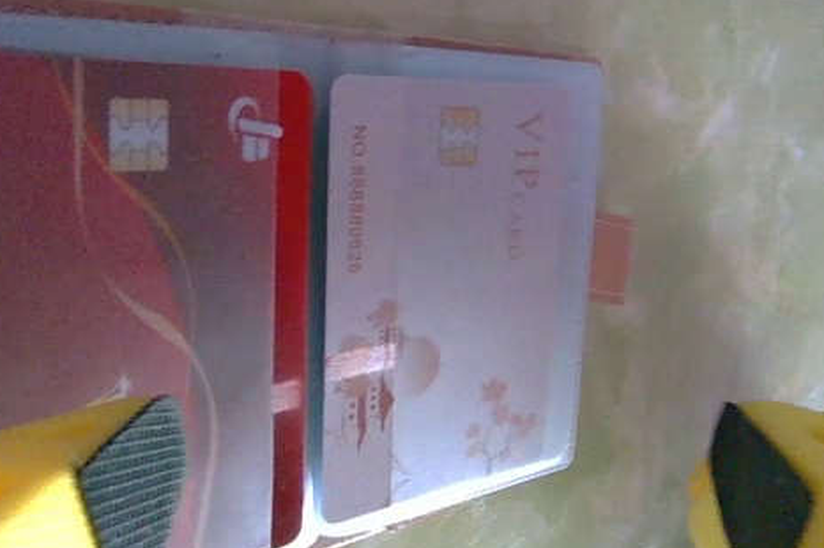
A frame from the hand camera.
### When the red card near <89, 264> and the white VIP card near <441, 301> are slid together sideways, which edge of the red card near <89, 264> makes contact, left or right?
right

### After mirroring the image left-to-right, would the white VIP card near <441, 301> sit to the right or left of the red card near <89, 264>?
left

